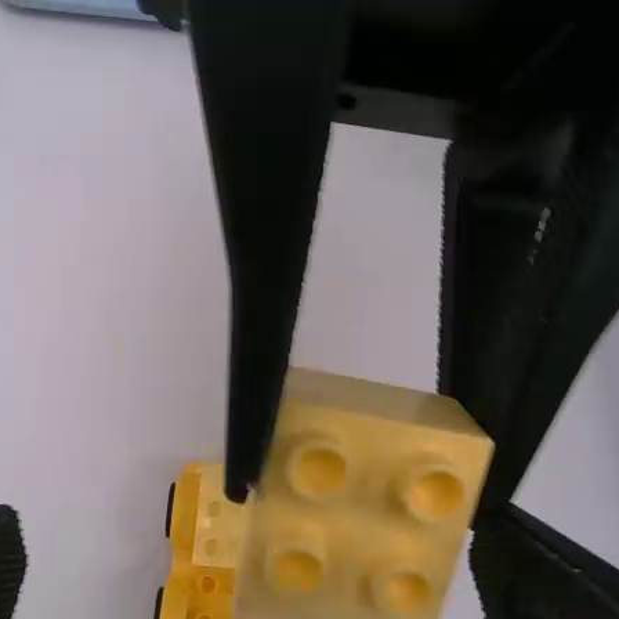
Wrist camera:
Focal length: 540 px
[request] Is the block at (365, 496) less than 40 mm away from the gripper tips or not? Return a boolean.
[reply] True
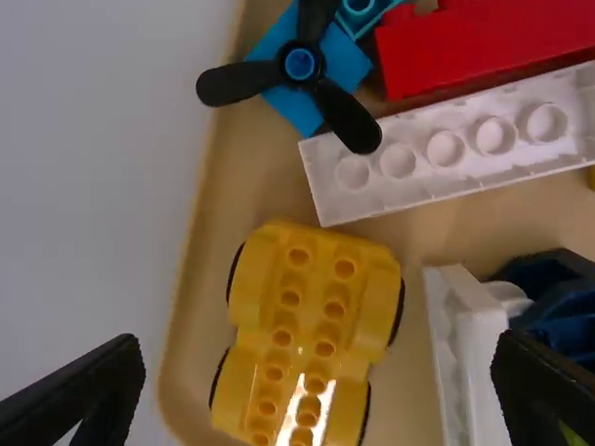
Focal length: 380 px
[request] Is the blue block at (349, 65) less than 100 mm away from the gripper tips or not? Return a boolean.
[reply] True
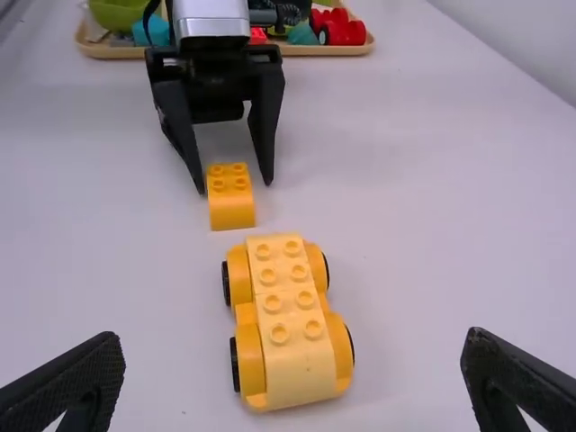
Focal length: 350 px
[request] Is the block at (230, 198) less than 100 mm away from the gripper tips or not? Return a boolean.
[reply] False
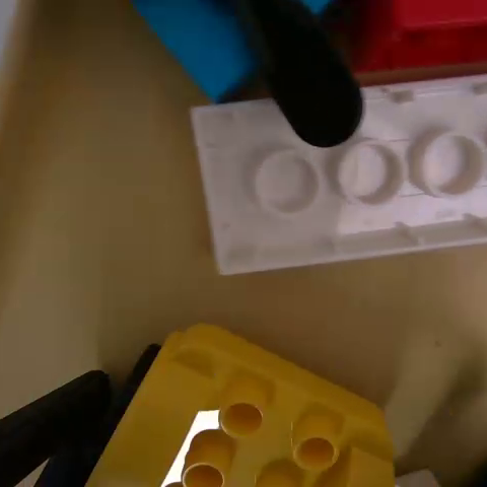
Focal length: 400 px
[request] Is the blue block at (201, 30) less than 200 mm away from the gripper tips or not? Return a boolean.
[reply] True
